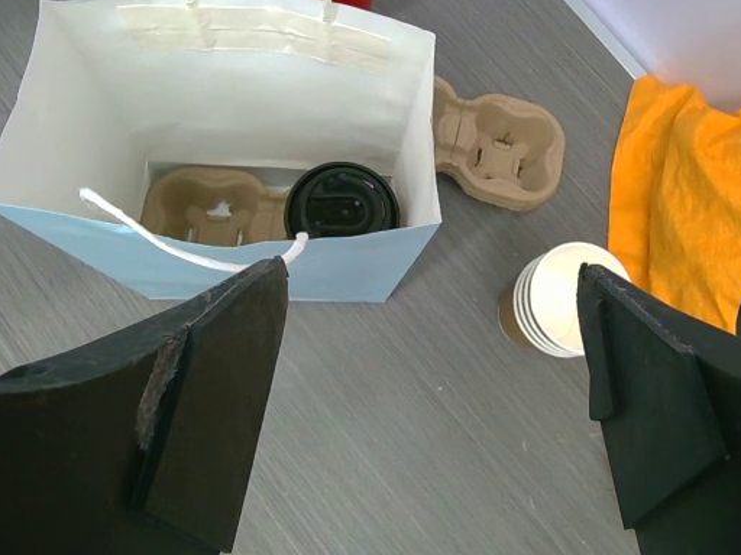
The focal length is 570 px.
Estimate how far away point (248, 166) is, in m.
0.499
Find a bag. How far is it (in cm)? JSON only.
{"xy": [157, 78], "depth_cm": 36.8}
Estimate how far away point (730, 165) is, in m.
0.514
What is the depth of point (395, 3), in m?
0.639
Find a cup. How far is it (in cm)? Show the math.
Position in the image: (540, 320)
Opposite edges: (530, 346), (591, 244)
Size in the image = sqrt((591 - 530)^2 + (346 - 244)^2) = 119 px
Real size ≈ 9.6 cm
Distance from the camera = focal length * real size / size in the image = 570 * 9.6 / 119 = 46.0 cm
